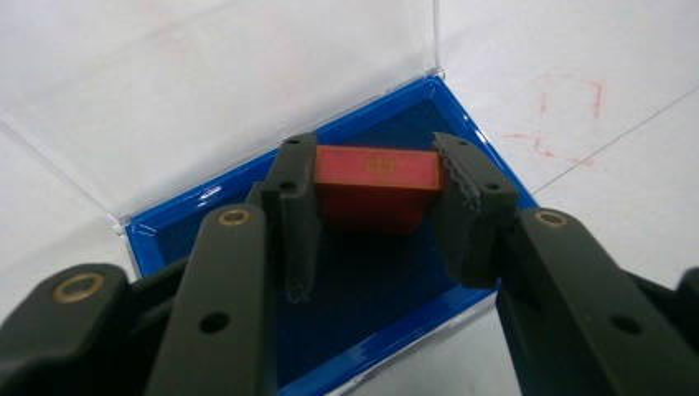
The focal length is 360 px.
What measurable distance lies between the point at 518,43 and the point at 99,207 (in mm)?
202

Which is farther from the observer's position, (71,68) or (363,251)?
(71,68)

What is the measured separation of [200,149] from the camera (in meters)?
0.16

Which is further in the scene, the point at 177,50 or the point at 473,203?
the point at 177,50

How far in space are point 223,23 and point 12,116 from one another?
106 mm

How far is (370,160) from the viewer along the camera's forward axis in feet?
0.33

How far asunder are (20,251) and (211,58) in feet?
0.38

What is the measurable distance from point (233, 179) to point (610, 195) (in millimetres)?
149

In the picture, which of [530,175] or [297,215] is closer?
[297,215]

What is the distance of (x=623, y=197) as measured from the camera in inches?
5.62

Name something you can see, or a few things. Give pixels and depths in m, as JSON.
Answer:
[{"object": "red block", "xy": [375, 175], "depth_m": 0.099}, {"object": "blue tray", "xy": [388, 330], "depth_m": 0.114}, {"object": "lid", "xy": [205, 75], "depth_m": 0.170}]

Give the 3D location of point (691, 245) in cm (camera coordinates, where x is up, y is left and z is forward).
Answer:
(-1.8, -13.0, 13.5)

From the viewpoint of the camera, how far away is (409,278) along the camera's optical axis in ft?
0.39

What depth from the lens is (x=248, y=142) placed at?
157 millimetres

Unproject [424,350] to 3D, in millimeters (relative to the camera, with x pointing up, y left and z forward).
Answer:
(-53, -26, 125)

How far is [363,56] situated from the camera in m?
0.17

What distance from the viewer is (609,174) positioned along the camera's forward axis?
0.15 meters

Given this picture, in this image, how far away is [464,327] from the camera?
5.01 inches
